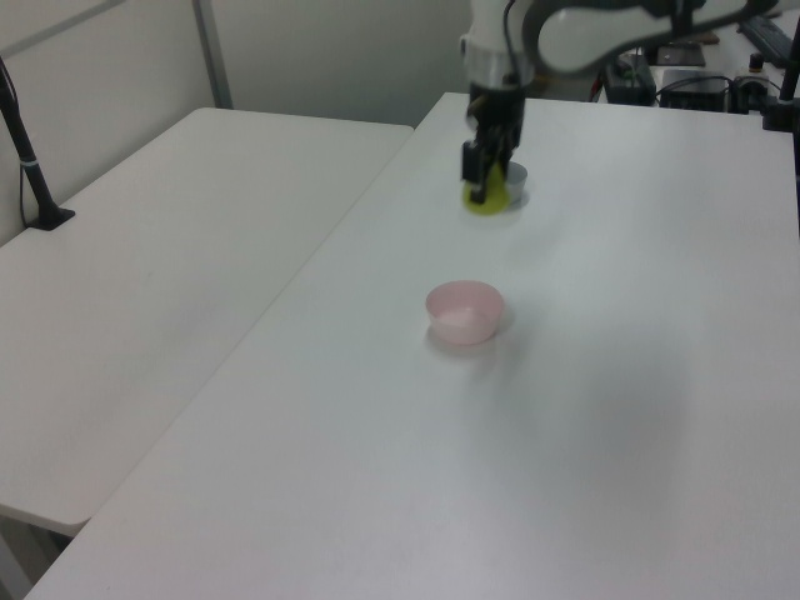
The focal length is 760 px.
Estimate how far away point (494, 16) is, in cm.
90.6
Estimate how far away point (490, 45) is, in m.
0.931
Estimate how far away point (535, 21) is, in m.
0.820
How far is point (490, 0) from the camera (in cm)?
89.5
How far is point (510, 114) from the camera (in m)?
0.988
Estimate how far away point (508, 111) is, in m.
0.985
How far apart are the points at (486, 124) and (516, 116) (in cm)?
4.0
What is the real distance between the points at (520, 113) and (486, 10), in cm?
14.6
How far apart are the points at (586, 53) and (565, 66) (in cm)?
2.8
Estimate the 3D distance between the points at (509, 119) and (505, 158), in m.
0.111
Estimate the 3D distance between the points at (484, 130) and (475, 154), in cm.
3.6
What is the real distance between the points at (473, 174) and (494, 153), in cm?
4.1
